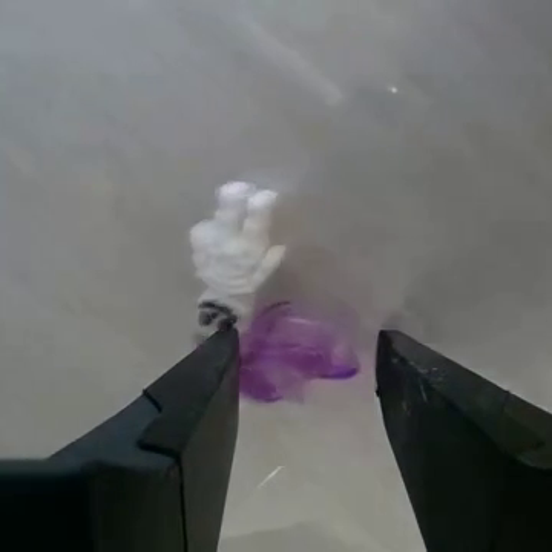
The white skeleton: lateral and vertical shift needed to align the TCP? Give it in millimeters. Use a full sentence.
Answer:
Lining up the fingers on the white skeleton means moving them 18 millimetres to the left and 23 millimetres up.
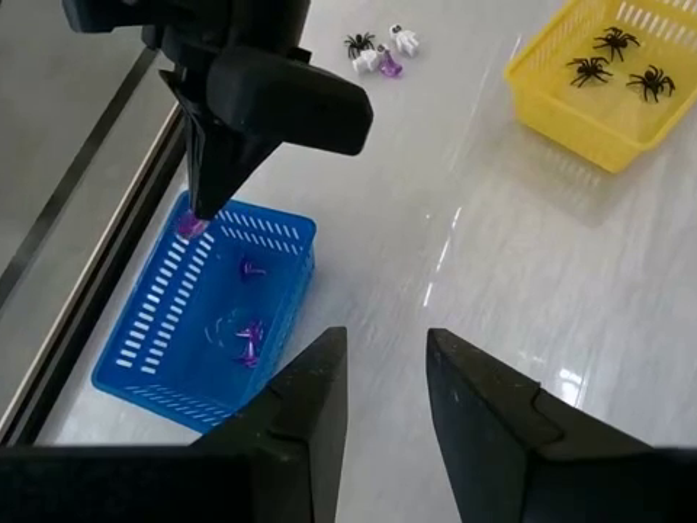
The black toy spider seen at (617, 38): lateral and vertical shift needed to align the TCP? Give it in millimeters. Use a full sentence.
Answer:
Lining up the fingers on the black toy spider seen at (617, 38) means moving them 213 millimetres to the right and 101 millimetres up.
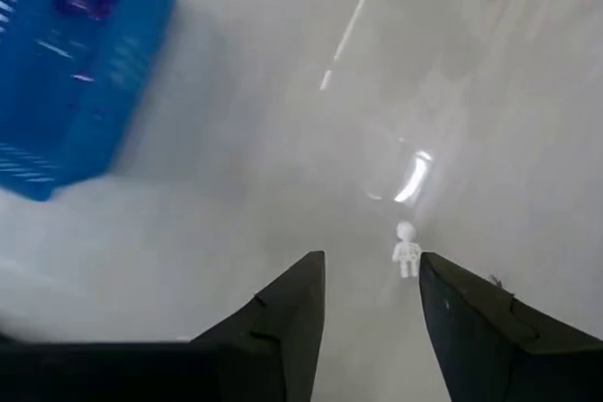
The blue basket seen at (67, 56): lateral and vertical shift needed to align the TCP? Give it in millimeters. Use a full sentence.
Answer:
Lining up the fingers on the blue basket means moving them 183 millimetres to the left and 66 millimetres up.
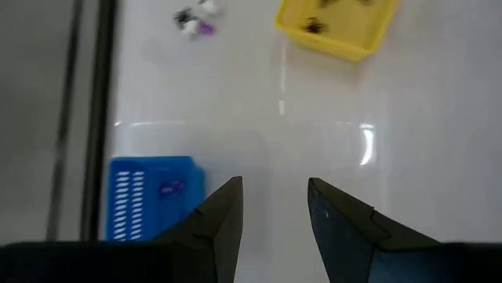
The spider seen at (316, 27): lateral and vertical shift needed to align the TCP? Give it in millimeters. Use a full sentence.
Answer:
Lining up the fingers on the spider seen at (316, 27) means moving them 68 millimetres to the right and 85 millimetres up.
